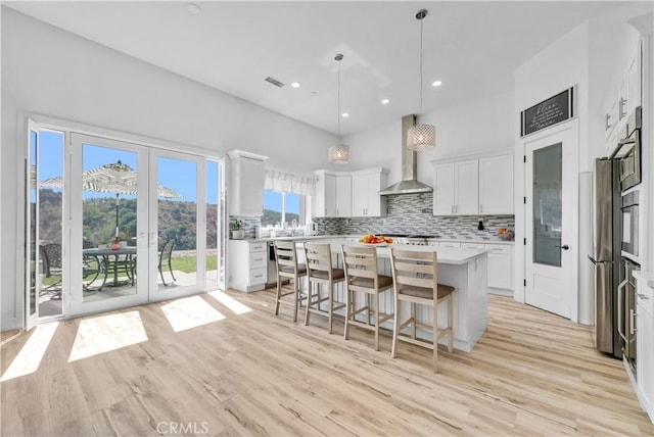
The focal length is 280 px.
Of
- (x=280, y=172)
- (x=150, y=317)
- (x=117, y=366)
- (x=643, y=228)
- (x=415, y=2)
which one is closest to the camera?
(x=643, y=228)

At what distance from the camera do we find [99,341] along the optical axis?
2771 mm

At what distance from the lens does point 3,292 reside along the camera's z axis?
296cm

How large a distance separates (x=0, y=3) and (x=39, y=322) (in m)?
3.44

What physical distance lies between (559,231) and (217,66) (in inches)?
204

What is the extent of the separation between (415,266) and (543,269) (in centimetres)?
259

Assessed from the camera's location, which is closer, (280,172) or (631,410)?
(631,410)

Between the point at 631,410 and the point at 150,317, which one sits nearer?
the point at 631,410

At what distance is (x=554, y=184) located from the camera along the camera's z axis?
367cm

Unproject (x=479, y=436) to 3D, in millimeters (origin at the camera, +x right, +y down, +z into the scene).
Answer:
(831, 1187, 1538)

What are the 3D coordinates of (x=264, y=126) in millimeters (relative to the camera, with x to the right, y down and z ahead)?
(-1259, -1853, 5664)

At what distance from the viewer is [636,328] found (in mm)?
1881

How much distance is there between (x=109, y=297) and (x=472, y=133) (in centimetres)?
648

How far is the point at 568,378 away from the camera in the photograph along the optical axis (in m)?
2.12

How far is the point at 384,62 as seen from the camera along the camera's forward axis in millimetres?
4043

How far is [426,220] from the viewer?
19.5 ft

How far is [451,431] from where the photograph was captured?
158 centimetres

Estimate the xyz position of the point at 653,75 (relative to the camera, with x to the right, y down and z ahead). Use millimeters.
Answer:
(1805, -794, 1563)

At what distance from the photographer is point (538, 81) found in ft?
12.7

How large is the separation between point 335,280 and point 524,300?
2.91m

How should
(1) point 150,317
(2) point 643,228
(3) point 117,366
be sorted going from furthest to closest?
(1) point 150,317 > (3) point 117,366 > (2) point 643,228

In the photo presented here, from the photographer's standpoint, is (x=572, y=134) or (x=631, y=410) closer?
(x=631, y=410)

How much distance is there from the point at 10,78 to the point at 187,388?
377 cm
